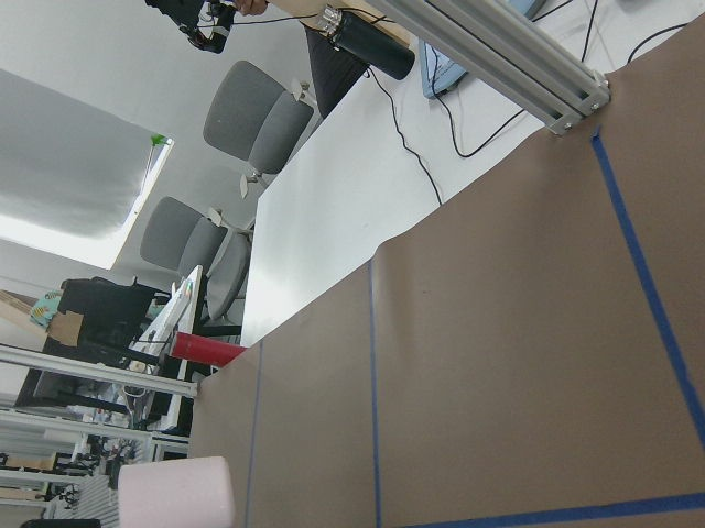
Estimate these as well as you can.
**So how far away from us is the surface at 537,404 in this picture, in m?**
Looks like 0.493m.

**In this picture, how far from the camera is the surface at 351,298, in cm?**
It's 84.3cm away.

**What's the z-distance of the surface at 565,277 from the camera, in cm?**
Close to 50.8cm.

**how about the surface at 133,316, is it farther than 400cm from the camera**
no

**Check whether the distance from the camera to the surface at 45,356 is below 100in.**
yes

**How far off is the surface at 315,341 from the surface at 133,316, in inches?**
I get 58.1in.

